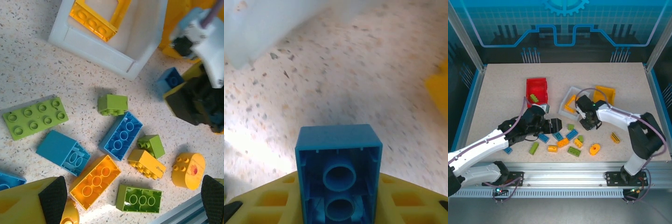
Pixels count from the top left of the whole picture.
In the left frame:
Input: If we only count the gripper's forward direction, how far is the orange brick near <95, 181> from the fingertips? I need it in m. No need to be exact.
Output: Approx. 0.11 m.
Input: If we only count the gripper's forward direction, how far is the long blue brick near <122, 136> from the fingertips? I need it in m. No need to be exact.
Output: Approx. 0.16 m.
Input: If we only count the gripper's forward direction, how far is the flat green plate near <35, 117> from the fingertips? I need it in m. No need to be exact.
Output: Approx. 0.12 m.
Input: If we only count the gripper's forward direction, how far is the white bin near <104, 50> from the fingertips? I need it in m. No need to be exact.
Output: Approx. 0.18 m.
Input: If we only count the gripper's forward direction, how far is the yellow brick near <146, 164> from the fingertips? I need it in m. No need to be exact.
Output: Approx. 0.14 m.
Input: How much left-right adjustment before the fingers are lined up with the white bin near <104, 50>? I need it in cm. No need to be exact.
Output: I'd say 4 cm to the left.
